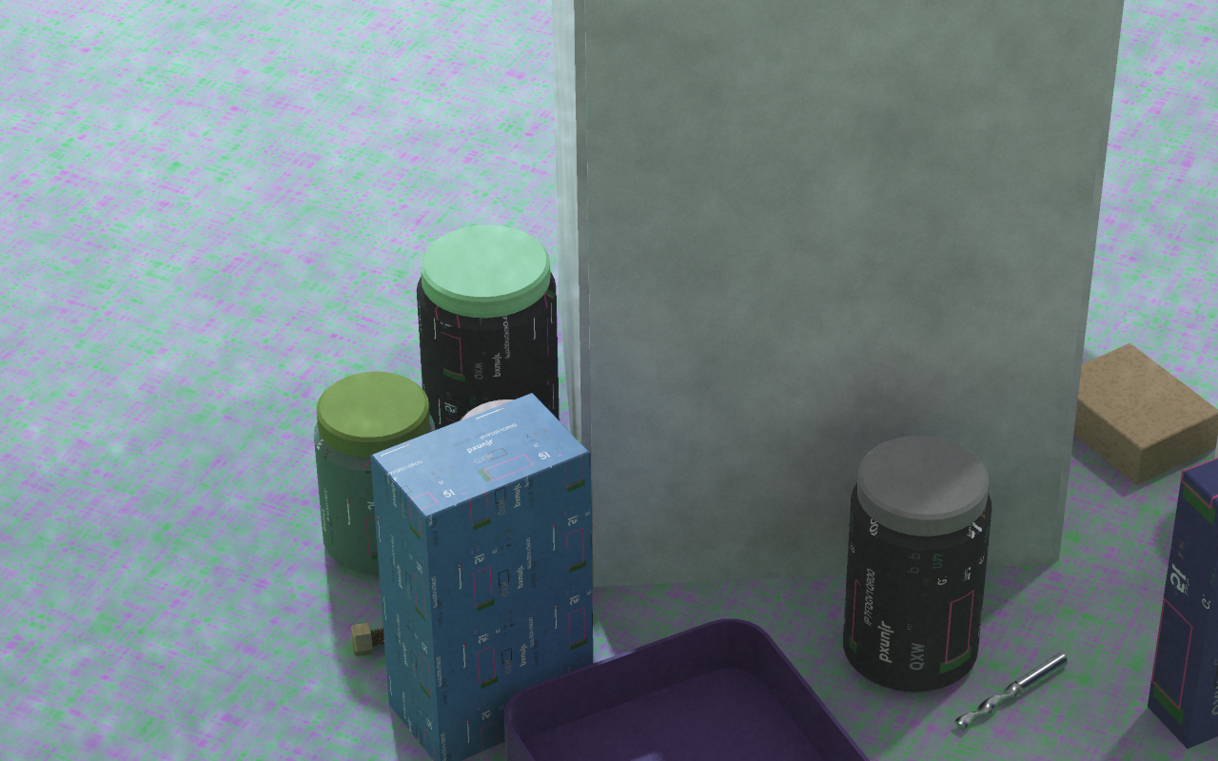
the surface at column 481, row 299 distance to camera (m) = 1.66
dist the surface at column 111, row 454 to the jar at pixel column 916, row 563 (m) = 0.52
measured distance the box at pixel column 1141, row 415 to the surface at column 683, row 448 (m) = 0.30
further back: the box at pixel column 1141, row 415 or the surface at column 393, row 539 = box at pixel column 1141, row 415
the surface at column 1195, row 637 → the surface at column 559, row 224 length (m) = 0.49
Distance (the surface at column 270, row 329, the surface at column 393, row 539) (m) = 0.39
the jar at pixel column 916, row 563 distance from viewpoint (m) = 1.54
